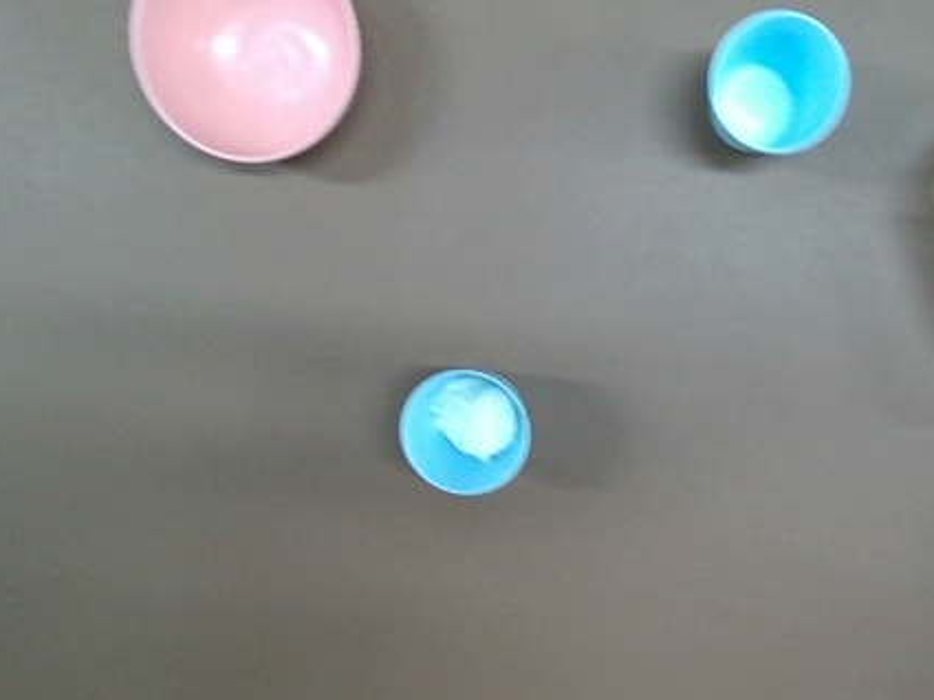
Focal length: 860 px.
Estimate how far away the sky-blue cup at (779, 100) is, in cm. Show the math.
True size ≈ 8.5 cm
Edges: (779, 9), (779, 152)
Apparent size = 152 - 9 = 143 px
Depth = focal length * true size / apparent size = 860 * 8.5 / 143 = 51.1 cm
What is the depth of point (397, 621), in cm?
62.3
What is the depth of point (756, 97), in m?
0.549
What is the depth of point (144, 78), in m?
0.503
